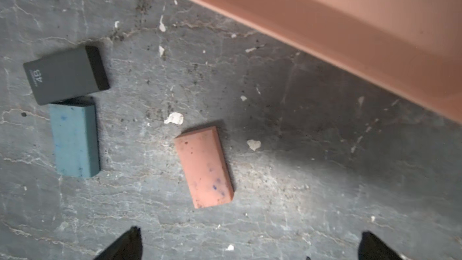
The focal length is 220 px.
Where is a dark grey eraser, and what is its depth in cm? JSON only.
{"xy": [68, 75], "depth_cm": 13.2}
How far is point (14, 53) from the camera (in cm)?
14.4
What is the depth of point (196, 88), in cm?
13.5
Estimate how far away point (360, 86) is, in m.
0.123
